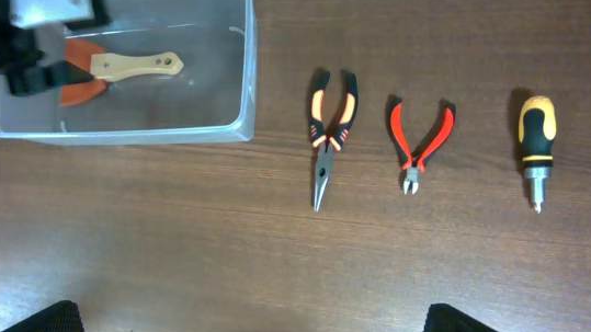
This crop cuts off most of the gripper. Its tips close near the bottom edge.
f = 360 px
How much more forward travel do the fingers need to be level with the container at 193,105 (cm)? 40.2cm
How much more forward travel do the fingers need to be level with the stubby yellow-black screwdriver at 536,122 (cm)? 29.1cm
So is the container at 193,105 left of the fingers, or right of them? left
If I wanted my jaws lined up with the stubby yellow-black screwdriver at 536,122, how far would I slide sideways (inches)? right: 11.5in
